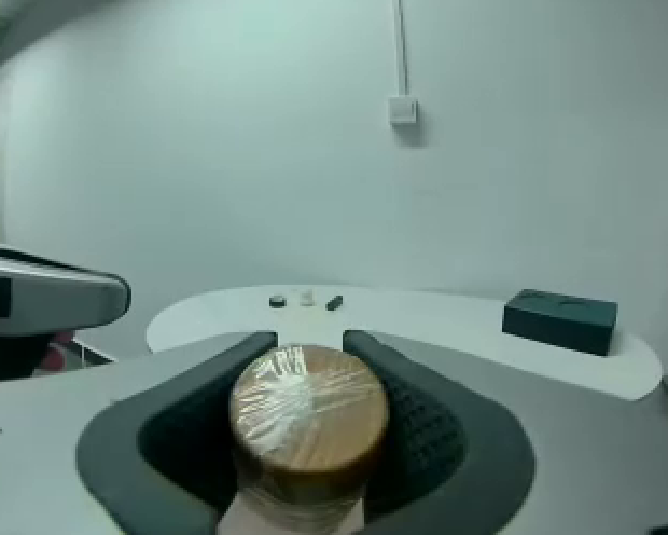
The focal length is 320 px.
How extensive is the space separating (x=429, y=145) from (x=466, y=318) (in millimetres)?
527

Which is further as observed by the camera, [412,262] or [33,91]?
[33,91]

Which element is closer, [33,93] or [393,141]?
[393,141]

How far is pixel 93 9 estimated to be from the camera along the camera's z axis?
1.23m

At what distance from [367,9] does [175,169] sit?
1.02 metres

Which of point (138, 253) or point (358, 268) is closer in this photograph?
point (358, 268)

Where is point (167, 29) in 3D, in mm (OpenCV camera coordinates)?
(-782, -1068, 1117)

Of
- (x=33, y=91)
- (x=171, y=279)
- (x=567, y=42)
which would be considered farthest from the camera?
(x=33, y=91)

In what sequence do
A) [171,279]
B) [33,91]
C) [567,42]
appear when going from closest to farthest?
[567,42], [171,279], [33,91]

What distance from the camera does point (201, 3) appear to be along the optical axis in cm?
104.0

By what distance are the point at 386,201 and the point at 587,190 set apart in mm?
641

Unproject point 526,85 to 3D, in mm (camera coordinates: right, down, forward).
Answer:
(615, -526, 824)

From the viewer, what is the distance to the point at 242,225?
1.23 metres

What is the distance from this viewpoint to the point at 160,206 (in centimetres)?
133.9

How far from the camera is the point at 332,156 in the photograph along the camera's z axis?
3.472ft

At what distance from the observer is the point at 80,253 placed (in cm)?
162.0

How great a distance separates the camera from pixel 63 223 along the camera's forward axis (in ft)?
5.34

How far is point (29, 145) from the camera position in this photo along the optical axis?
5.403 ft

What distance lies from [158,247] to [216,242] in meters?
0.35

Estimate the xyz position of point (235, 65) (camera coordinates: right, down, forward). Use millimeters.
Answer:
(-387, -779, 1072)

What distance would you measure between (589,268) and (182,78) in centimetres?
171.0

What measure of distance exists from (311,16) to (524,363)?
123.3 centimetres

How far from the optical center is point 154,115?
1242mm
